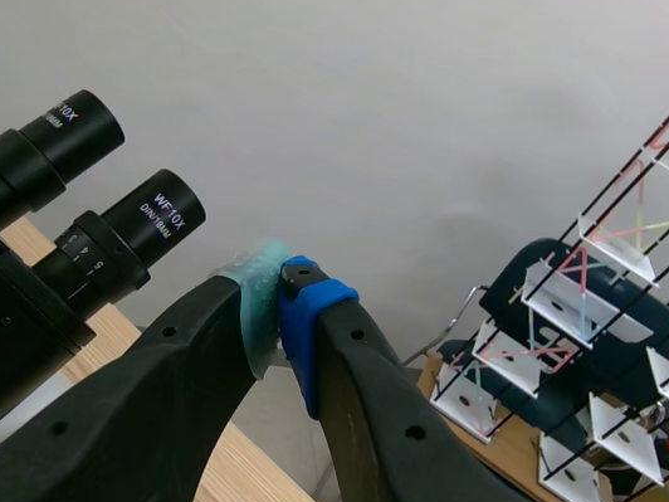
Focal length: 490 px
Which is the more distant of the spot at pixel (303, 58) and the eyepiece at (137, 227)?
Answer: spot at pixel (303, 58)
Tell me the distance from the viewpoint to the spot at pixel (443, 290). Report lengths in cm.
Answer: 148.0
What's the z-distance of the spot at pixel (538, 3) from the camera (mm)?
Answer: 1011
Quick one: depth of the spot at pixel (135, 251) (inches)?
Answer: 7.3
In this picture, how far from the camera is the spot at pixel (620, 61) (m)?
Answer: 1.098
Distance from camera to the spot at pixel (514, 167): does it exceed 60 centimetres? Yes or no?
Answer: Yes.
